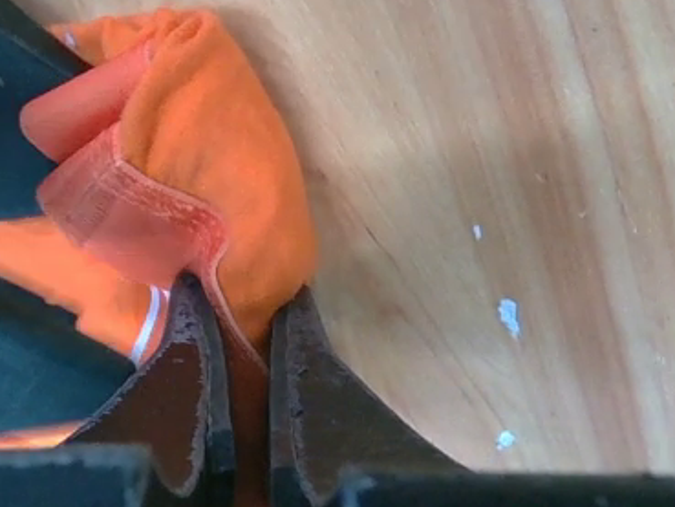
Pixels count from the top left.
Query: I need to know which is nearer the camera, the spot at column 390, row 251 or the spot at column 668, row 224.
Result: the spot at column 668, row 224
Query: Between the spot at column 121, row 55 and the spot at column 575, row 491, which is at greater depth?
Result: the spot at column 121, row 55
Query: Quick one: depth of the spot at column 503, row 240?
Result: roughly 0.128 meters
